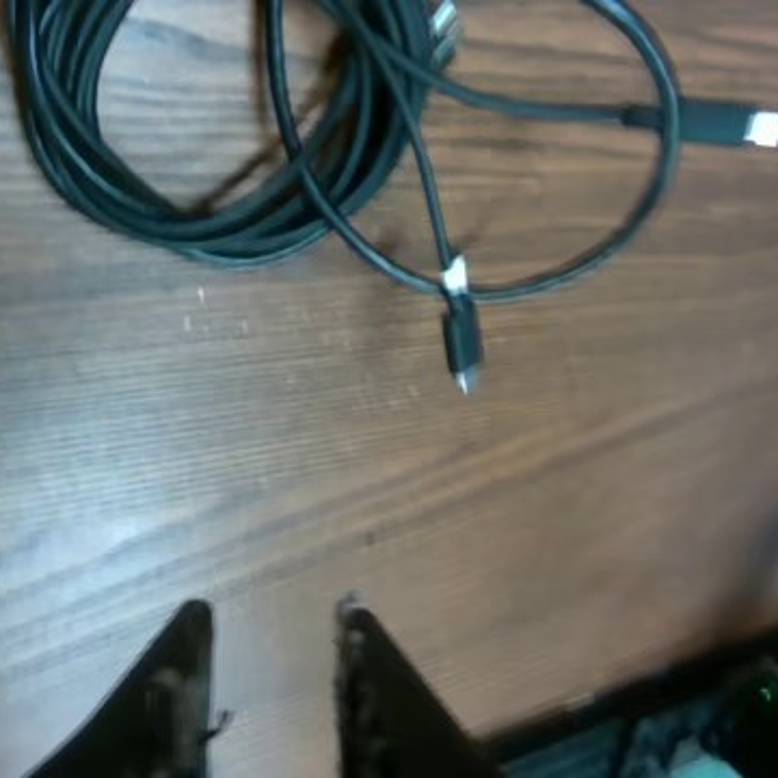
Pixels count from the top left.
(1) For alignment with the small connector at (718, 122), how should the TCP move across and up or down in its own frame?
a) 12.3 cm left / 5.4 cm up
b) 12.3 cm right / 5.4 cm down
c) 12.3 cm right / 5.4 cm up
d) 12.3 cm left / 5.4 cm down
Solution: c)
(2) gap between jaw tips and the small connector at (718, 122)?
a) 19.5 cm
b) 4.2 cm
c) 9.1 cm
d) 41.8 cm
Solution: a)
